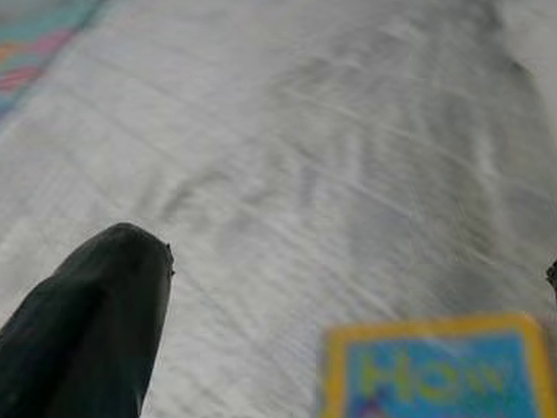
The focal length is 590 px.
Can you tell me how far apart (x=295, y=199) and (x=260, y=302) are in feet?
0.480

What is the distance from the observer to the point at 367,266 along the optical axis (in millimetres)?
545

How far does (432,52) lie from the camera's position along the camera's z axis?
2.641 ft

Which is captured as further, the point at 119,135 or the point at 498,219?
the point at 119,135

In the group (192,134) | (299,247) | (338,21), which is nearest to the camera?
(299,247)

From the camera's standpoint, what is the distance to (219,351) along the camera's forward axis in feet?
1.728

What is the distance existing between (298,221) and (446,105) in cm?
23.8

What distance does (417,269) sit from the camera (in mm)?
523

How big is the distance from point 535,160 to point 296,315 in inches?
11.31

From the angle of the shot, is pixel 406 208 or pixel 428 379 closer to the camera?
pixel 428 379

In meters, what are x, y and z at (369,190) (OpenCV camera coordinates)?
(0.096, -0.018, 0.629)

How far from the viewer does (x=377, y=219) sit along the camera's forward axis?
588mm

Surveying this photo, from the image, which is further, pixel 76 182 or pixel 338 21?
pixel 338 21

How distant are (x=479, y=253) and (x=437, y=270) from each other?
42mm

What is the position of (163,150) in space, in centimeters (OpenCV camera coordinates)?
(-16.1, -8.1, 85.1)

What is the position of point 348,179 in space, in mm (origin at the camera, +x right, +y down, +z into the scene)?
(78, -32, 654)

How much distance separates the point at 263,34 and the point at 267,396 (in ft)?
2.389

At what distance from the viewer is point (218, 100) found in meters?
0.908

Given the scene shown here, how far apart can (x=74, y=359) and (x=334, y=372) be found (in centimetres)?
41.4

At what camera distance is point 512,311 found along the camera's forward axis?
0.462 m

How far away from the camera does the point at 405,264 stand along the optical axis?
0.532 metres

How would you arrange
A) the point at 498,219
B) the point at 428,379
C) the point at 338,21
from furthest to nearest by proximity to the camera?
the point at 338,21, the point at 498,219, the point at 428,379

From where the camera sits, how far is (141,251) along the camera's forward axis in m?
0.093
